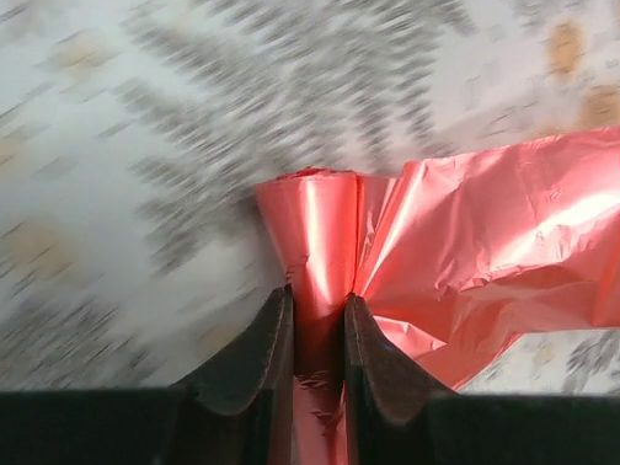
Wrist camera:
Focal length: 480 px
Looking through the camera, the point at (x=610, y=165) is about 17 centimetres away.
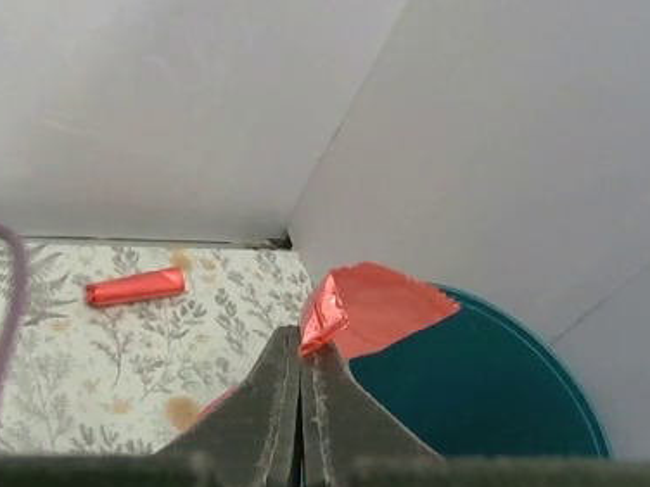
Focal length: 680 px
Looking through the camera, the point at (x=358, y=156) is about 89 centimetres away.
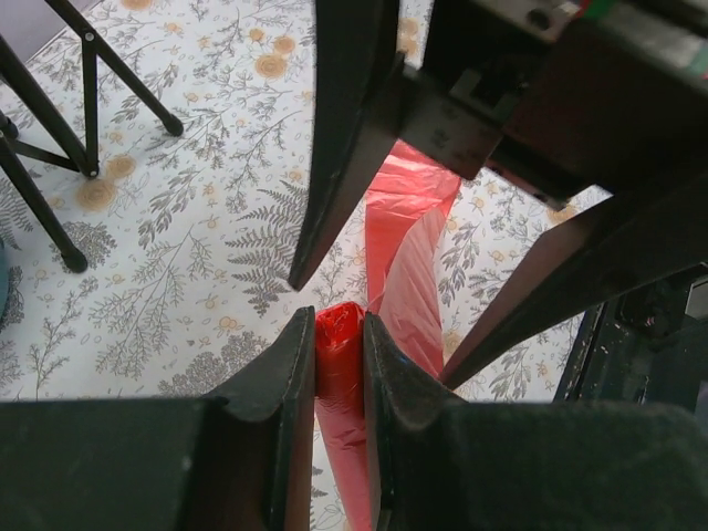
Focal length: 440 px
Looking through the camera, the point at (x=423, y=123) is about 16 centimetres away.
